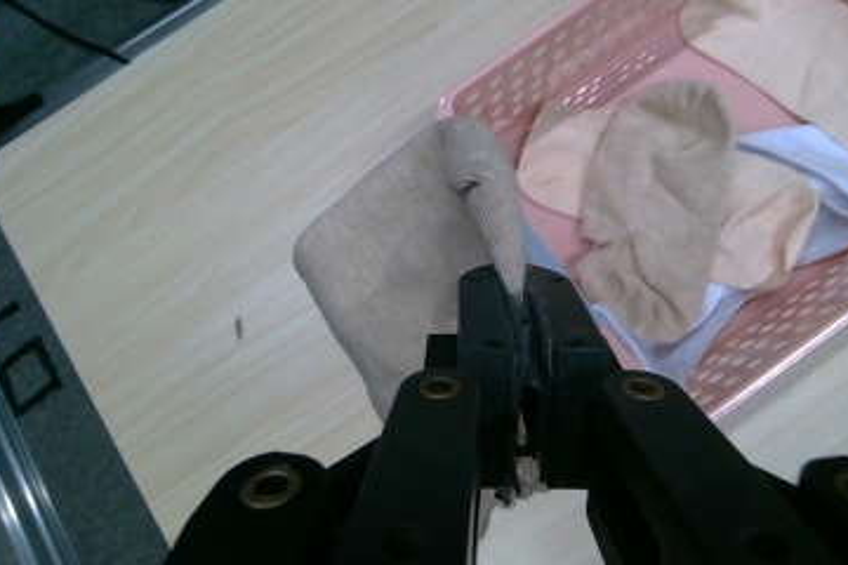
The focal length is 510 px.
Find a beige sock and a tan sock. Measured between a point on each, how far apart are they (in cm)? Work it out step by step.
Beige sock: pixel (658, 177), depth ≈ 31.9 cm
Tan sock: pixel (773, 196), depth ≈ 30.6 cm
Gap in the image plane ≈ 6.7 cm
Depth gap = 31.9 − 30.6 = 1.3 cm
Total distance = √(gap in the image plane² + depth gap²) = √(6.7² + 1.3²) = 6.8 cm
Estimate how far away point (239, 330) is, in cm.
34.6
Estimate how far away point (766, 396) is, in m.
0.32
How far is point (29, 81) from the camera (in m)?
1.12
